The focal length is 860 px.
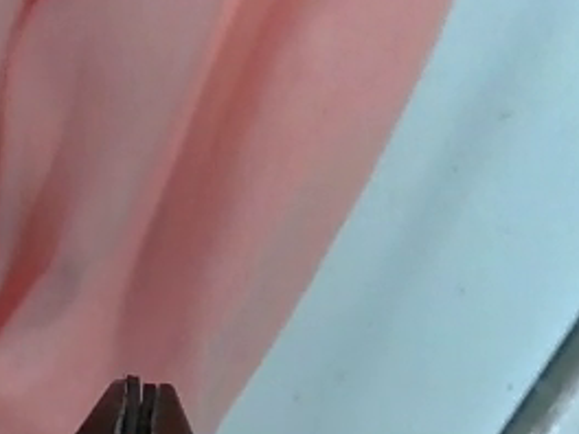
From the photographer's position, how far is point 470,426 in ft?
0.907

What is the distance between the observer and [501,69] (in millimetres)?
228

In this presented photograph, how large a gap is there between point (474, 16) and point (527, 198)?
0.059m

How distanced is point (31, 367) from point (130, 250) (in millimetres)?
33

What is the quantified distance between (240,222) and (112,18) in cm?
5.6

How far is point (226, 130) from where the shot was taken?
189mm

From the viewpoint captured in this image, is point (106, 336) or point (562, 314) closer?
point (106, 336)

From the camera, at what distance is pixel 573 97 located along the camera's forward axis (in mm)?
246

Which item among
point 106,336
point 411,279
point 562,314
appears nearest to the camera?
point 106,336

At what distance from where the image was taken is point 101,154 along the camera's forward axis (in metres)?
0.171

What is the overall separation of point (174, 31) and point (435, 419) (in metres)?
0.153

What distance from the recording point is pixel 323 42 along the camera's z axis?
0.634 feet

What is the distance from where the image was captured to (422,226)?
0.234 meters

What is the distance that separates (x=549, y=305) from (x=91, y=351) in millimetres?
153

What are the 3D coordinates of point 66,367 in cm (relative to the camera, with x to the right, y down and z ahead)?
(-4.8, 3.3, 18.1)

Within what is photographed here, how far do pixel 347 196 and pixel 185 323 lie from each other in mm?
52

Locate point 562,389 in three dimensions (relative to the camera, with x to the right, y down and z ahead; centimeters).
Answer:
(8.9, 5.7, 29.0)

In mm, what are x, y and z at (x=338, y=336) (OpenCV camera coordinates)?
(13, 32, 233)

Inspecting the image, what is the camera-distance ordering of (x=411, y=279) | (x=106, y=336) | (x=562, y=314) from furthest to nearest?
1. (x=562, y=314)
2. (x=411, y=279)
3. (x=106, y=336)

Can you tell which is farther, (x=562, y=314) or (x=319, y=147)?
(x=562, y=314)

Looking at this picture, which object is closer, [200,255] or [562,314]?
[200,255]

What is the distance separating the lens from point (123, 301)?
0.187 meters

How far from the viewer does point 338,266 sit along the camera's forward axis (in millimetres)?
224
